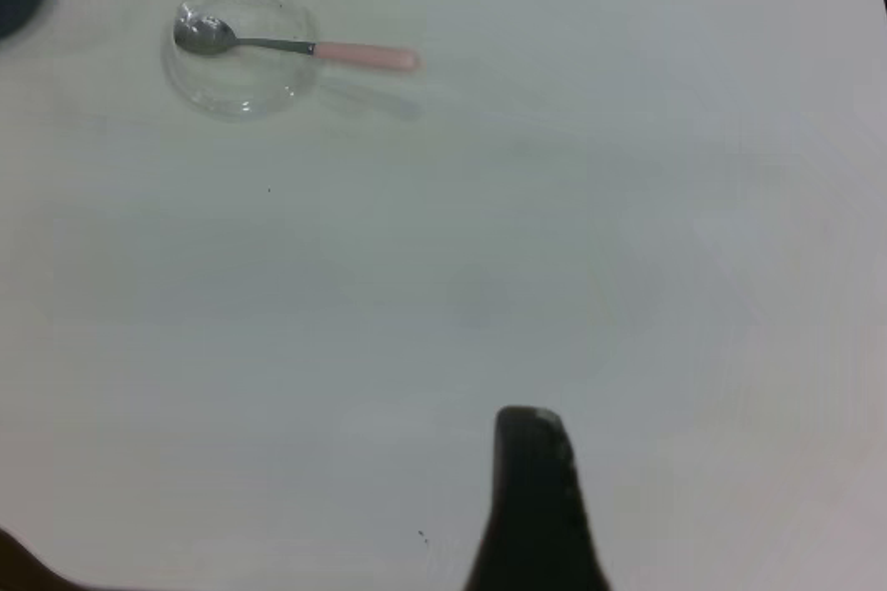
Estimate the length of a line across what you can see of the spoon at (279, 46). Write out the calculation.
Actual span ≈ 12.1 cm
Opposite edges: (173, 24), (387, 69)
Apparent span = √((387 - 173)² + (69 - 24)²) = 219 px
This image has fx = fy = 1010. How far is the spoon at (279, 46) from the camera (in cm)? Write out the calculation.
Depth = focal length × actual span / apparent span = 1010 × 12.1 / 219 = 55.8 cm
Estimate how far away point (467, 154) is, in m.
0.532
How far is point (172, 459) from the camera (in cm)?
45.6
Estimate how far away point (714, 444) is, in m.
0.460
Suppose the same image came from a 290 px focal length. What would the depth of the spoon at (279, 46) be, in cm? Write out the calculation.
Depth = focal length × actual span / apparent span = 290 × 12.1 / 219 = 16.0 cm
